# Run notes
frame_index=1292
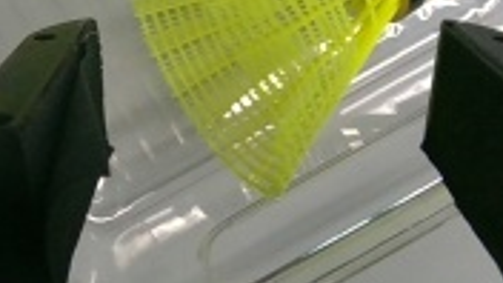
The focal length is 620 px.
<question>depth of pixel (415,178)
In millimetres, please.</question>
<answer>It's about 210 mm away.</answer>
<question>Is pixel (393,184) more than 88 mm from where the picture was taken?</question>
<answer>yes</answer>
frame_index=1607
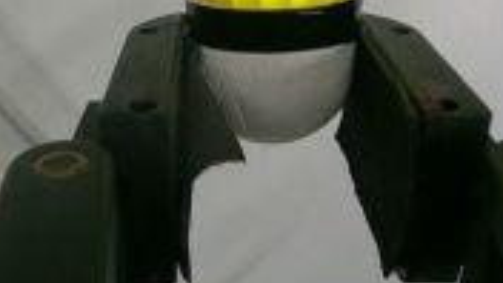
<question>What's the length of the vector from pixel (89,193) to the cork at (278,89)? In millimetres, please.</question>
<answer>Straight line: 31 mm.</answer>
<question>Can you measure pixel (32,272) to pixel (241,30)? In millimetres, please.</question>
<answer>The distance is about 42 mm.</answer>
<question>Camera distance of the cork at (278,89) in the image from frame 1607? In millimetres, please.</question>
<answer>Looks like 87 mm.</answer>
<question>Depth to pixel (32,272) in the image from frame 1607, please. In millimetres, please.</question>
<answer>That's 57 mm.</answer>
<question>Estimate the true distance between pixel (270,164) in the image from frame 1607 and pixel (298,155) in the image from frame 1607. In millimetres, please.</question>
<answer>~11 mm</answer>
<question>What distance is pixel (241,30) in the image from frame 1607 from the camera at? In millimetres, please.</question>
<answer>84 mm.</answer>
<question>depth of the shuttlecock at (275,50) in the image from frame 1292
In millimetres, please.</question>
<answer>The depth is 143 mm.</answer>
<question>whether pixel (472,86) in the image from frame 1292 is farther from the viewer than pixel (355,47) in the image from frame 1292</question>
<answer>no</answer>
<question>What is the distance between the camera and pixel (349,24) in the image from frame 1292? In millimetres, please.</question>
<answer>Pixel (349,24) in the image from frame 1292 sits about 143 mm away.</answer>
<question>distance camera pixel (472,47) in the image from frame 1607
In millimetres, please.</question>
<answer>I'd estimate 227 mm.</answer>
